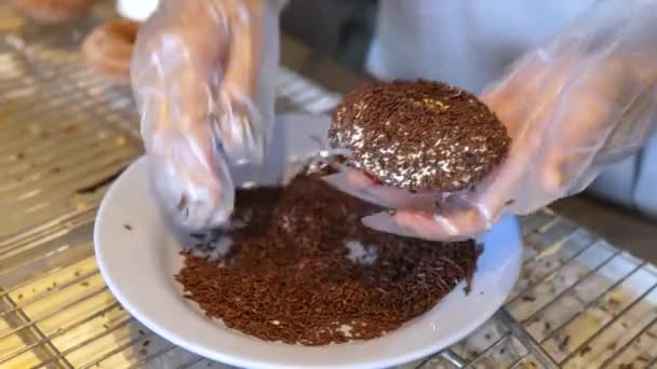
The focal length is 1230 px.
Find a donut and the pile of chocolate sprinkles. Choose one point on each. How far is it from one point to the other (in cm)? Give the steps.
Donut: pixel (419, 136), depth ≈ 61.7 cm
Pile of chocolate sprinkles: pixel (317, 268), depth ≈ 67.0 cm
Gap across the image ≈ 8.7 cm
Depth gap = 67.0 - 61.7 = 5.3 cm
Total distance = √(gap across the image² + depth gap²) = √(8.7² + 5.3²) = 10.2 cm
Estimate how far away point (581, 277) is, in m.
0.71
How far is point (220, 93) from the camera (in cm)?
65.8
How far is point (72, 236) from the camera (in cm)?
71.3
